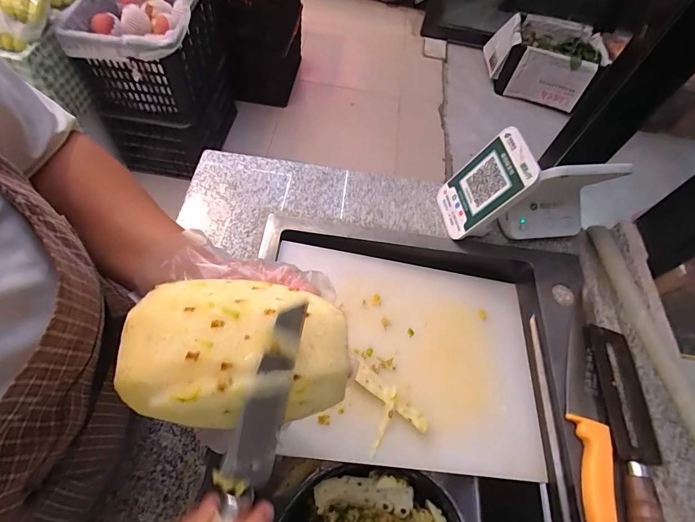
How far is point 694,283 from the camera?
125.4 cm

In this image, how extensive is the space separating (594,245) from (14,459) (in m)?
0.653

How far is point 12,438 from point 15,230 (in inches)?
4.23

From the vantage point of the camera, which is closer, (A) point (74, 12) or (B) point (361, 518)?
(B) point (361, 518)

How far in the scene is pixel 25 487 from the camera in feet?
0.628

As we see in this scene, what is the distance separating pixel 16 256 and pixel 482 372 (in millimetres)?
503

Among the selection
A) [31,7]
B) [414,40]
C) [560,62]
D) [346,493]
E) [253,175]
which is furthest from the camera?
[414,40]

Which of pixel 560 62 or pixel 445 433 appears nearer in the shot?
pixel 445 433

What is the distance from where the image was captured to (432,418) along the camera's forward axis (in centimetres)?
45.7

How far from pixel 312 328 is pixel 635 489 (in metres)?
0.401

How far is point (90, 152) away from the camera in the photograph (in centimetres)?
31.1

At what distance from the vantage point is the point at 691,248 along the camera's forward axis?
46.0 cm

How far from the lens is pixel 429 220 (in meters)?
0.572

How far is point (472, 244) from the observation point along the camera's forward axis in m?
0.551

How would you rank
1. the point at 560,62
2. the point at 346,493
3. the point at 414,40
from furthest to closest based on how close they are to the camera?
the point at 414,40, the point at 560,62, the point at 346,493

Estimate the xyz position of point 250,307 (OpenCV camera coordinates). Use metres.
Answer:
(-0.059, 0.028, 0.226)

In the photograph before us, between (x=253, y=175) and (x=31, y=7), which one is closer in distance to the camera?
(x=253, y=175)

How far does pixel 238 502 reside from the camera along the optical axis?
20.9cm

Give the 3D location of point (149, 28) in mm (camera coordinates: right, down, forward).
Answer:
(-709, -835, 1326)

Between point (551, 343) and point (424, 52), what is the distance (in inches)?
81.56

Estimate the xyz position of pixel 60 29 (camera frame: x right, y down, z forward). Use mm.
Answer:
(-871, -701, 1120)

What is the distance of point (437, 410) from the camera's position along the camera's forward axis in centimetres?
46.4

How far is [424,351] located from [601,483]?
226mm
